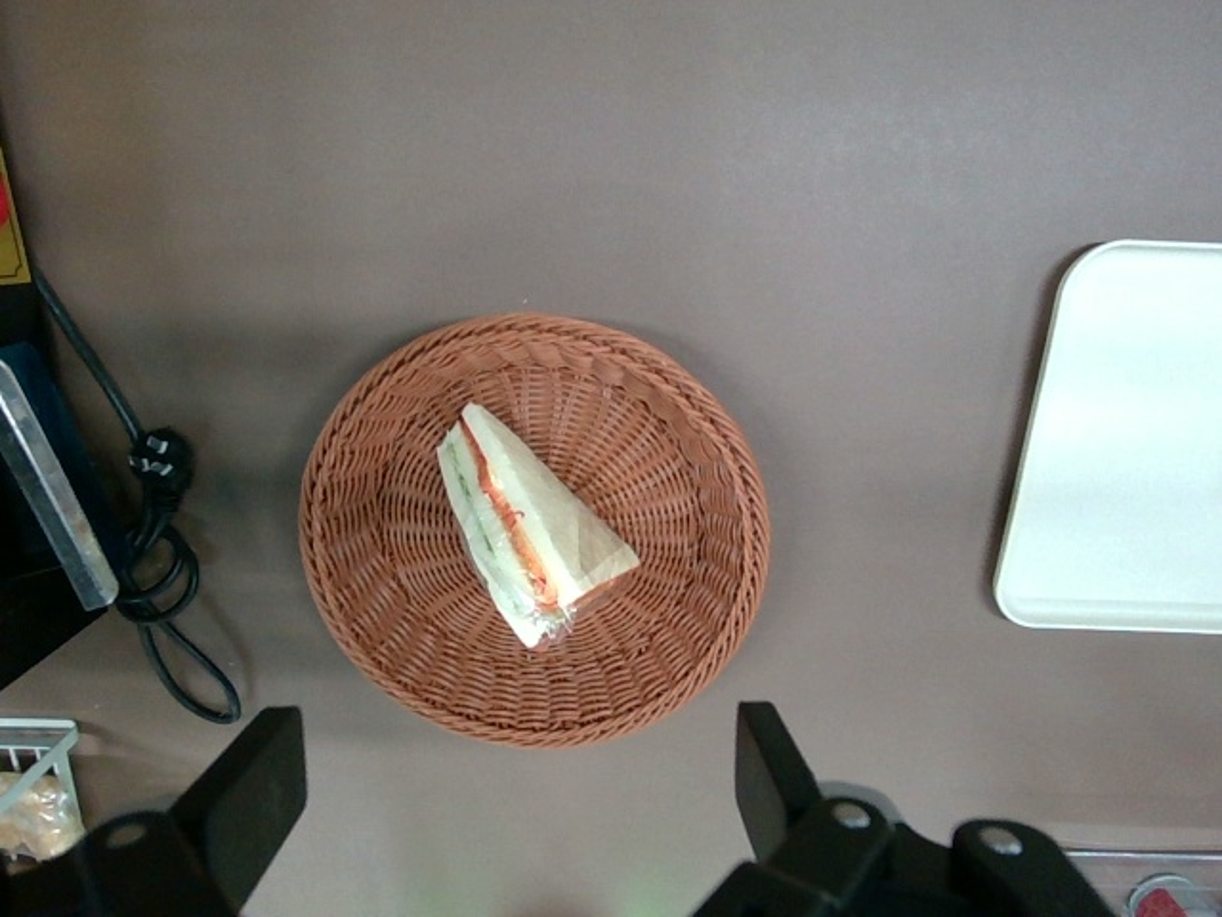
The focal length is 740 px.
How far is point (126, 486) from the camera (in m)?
0.509
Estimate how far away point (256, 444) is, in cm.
49.9
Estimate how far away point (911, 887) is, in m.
0.099
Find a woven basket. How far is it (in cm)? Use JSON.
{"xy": [631, 430], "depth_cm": 47.9}
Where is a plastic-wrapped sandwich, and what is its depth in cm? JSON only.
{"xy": [541, 545], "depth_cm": 40.4}
